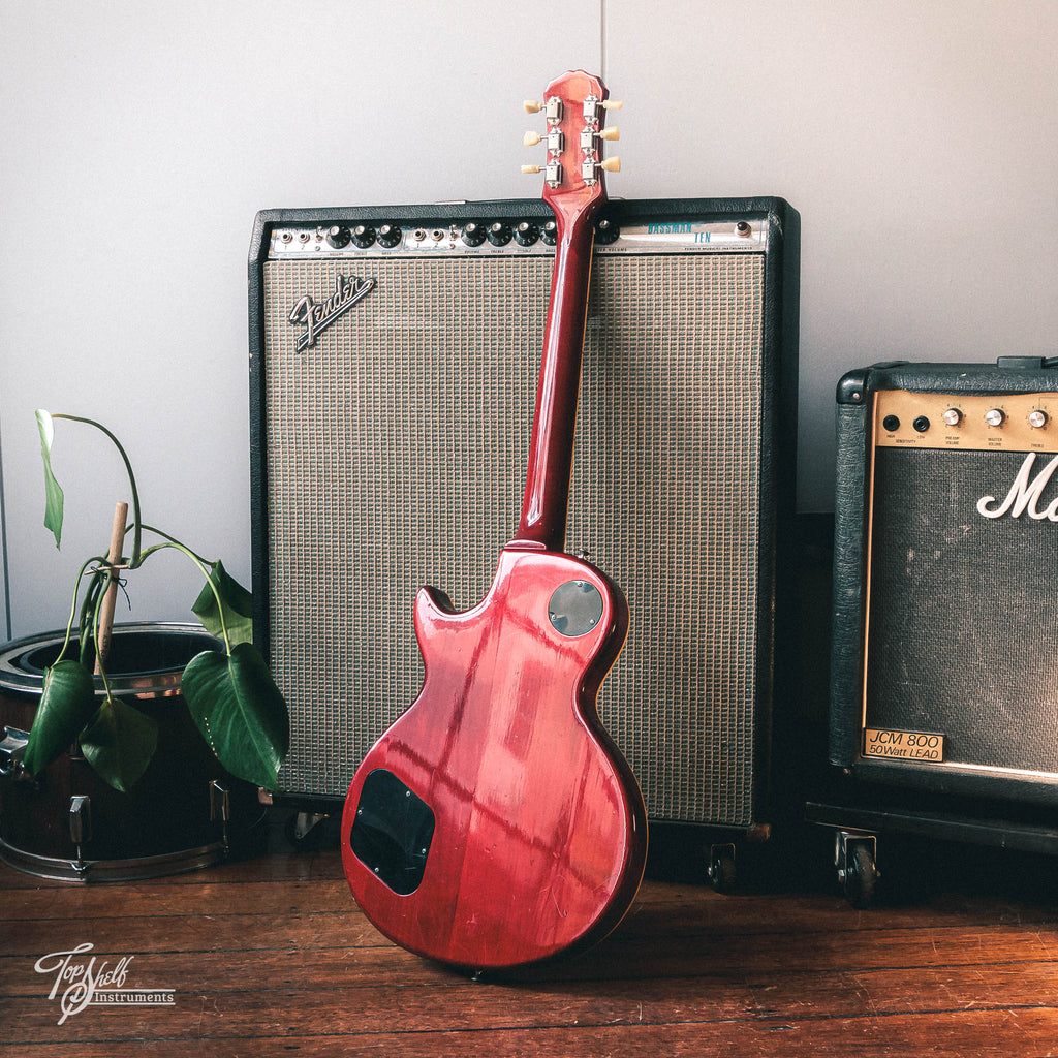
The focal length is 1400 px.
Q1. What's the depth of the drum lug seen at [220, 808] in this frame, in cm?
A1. 175.3

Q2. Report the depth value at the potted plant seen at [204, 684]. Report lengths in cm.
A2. 159.6

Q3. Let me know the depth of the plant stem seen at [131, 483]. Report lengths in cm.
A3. 171.8

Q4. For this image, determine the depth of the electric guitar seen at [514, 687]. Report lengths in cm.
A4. 150.1

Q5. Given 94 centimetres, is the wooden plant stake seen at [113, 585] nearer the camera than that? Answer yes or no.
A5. No.

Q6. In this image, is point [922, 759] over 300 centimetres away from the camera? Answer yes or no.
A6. No.

